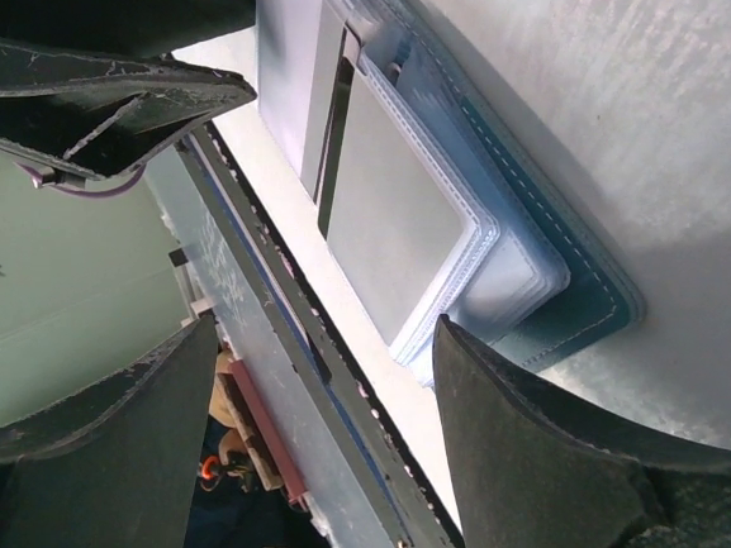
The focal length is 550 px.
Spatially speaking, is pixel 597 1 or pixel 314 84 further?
pixel 314 84

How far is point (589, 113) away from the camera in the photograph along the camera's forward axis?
0.10 metres

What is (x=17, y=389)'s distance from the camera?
1.77 meters

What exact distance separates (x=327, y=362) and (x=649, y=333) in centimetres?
24.6

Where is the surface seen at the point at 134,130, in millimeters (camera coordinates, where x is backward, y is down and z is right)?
(-207, -56, -90)

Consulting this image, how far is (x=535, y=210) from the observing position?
0.381 ft

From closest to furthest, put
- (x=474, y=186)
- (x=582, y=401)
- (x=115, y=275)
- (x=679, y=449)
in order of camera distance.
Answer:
(x=679, y=449)
(x=582, y=401)
(x=474, y=186)
(x=115, y=275)

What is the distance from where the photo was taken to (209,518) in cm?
107.8

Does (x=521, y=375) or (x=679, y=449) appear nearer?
(x=679, y=449)

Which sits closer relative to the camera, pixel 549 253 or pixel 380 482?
pixel 549 253

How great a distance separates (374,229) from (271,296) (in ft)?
0.78

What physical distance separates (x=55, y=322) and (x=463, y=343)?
1.88 meters

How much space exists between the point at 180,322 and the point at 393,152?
194.2 cm

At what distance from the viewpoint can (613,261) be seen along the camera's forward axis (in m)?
0.11

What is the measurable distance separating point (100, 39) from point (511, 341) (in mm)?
187

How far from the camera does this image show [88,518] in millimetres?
68

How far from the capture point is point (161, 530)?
98 mm

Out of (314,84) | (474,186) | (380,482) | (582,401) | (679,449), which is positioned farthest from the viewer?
(380,482)

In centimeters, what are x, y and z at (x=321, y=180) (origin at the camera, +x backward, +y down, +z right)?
(-18.8, -3.2, -1.6)

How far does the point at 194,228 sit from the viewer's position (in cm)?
62.6

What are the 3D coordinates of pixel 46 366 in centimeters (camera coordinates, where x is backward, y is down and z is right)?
(-178.1, 31.5, -108.5)

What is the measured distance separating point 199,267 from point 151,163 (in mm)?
170

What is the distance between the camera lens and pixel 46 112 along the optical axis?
190 millimetres
